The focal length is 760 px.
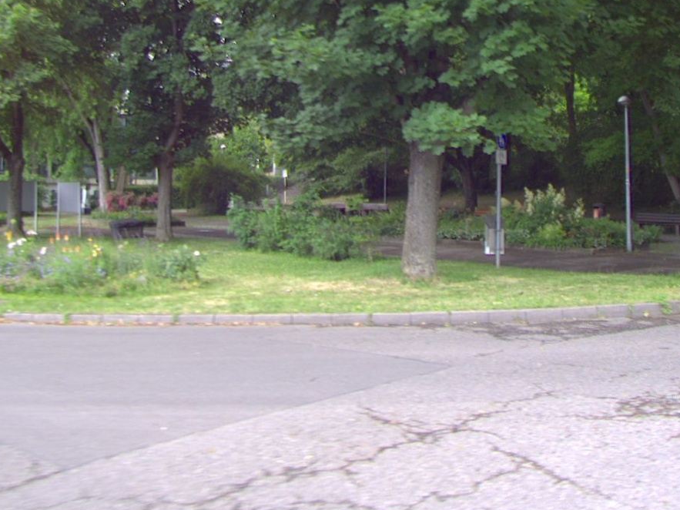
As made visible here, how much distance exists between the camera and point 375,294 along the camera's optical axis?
11683 millimetres

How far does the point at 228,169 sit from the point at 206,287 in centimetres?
3496

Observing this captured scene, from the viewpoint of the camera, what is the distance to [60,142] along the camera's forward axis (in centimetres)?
4012

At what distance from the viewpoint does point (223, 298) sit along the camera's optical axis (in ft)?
37.4

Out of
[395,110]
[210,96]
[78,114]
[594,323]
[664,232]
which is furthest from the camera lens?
[78,114]

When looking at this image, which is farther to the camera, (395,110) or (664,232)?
(664,232)

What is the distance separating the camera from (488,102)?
11.9 metres

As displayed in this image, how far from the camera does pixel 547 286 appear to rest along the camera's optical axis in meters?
12.1

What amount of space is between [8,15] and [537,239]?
15.1 m

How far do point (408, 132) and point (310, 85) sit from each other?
196 centimetres

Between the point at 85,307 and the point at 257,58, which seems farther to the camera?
the point at 257,58

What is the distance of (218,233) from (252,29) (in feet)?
46.9

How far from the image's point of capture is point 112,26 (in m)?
22.4

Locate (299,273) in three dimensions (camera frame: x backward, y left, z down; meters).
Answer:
(-15.17, 0.81, 0.34)

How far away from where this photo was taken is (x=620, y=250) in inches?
816

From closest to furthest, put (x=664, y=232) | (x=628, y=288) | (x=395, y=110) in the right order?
1. (x=628, y=288)
2. (x=395, y=110)
3. (x=664, y=232)

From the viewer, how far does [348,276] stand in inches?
553

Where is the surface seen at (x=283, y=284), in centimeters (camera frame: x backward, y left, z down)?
(-1319, 97, 48)

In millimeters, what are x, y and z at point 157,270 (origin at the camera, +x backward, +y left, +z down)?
(-13549, 3258, 259)

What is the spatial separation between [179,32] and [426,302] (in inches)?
608

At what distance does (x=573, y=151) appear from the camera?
3716cm

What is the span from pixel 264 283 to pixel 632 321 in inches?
249
